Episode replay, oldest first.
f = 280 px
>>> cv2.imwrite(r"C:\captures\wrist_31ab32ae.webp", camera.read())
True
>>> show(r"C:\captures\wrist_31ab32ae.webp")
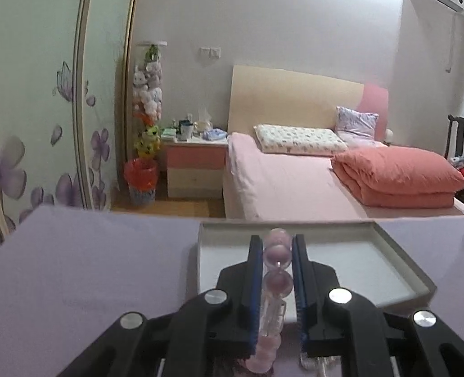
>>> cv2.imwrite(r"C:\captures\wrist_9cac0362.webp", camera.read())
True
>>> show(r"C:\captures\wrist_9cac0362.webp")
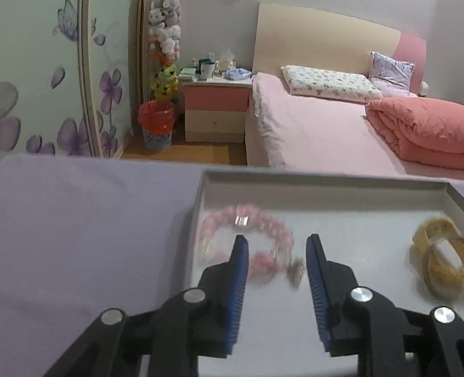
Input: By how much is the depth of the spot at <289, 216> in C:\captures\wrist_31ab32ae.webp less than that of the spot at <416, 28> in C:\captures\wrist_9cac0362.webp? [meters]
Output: 0.50 metres
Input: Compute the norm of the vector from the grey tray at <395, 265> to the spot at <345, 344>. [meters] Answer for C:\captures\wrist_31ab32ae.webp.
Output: 0.42 metres
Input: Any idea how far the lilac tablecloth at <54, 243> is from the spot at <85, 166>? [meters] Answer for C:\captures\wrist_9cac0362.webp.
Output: 0.14 metres
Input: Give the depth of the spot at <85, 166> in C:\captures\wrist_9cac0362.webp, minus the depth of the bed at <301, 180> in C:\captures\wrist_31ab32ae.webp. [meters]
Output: -1.19 metres
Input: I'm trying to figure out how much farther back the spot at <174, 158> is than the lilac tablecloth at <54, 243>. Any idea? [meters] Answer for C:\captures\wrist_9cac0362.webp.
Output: 1.59 metres
